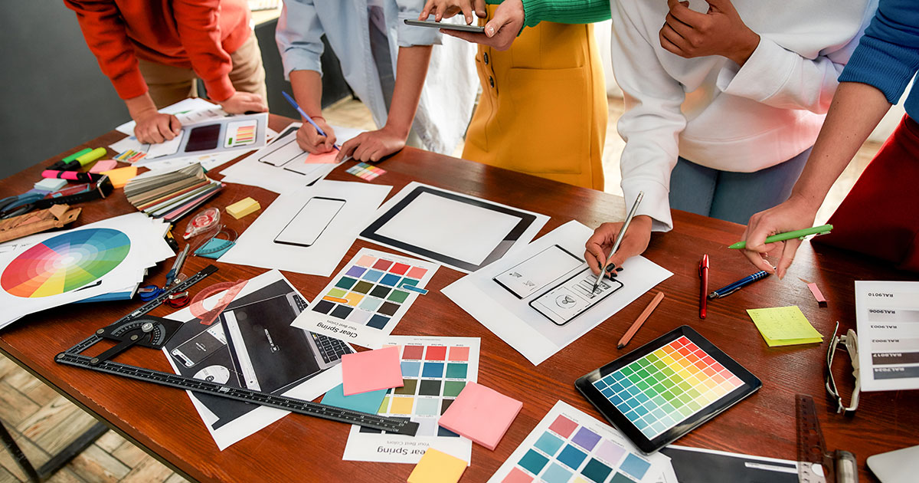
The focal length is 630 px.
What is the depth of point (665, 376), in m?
0.665
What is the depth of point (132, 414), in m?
0.665
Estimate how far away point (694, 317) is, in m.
0.742
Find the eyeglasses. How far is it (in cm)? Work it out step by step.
Position in the image: (854, 357)
Edges: (837, 320), (844, 410)
Size in the image = √((844 − 837)² + (410 − 320)²) = 90 px
Actual size ≈ 9.6 cm
Depth = focal length × actual size / size in the image = 630 × 9.6 / 90 = 67.2 cm
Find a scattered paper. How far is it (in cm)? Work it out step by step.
Position in the image: (518, 298)
Edges: (463, 309), (669, 272)
Size in the image = √((669 − 463)² + (309 − 272)²) = 209 px
Actual size ≈ 25.9 cm
Depth = focal length × actual size / size in the image = 630 × 25.9 / 209 = 78.1 cm
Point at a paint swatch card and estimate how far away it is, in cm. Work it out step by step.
Position in the image: (367, 298)
Edges: (306, 330), (433, 263)
Size in the image = √((433 − 306)² + (330 − 263)²) = 144 px
Actual size ≈ 18.1 cm
Depth = focal length × actual size / size in the image = 630 × 18.1 / 144 = 79.2 cm
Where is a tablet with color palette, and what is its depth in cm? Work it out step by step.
Position in the image: (666, 388)
Edges: (587, 399), (749, 372)
Size in the image = √((749 − 587)² + (399 − 372)²) = 164 px
Actual size ≈ 17.1 cm
Depth = focal length × actual size / size in the image = 630 × 17.1 / 164 = 65.7 cm
